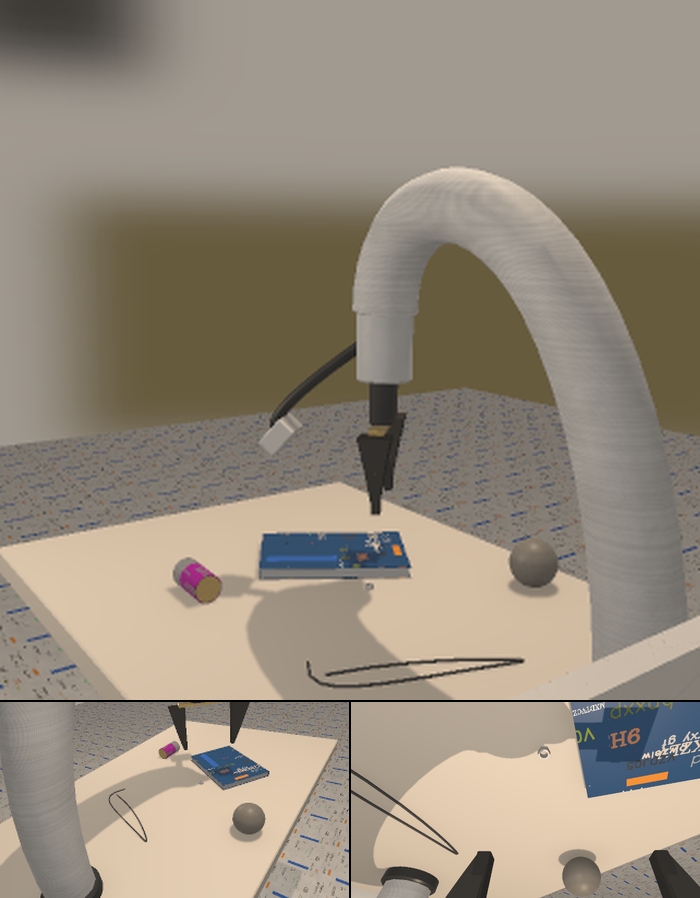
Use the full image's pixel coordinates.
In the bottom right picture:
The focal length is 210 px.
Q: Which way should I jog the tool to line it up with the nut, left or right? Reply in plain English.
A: The answer is left.
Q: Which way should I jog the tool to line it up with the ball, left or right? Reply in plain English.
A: The answer is right.
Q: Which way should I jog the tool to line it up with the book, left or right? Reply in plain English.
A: The answer is right.
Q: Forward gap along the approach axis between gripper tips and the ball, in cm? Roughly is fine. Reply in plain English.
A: I'd say 6 cm.
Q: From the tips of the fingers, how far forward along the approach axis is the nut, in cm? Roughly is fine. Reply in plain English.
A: The nut is 10 cm ahead.
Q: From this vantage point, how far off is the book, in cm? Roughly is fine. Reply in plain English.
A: About 15 cm from the camera.
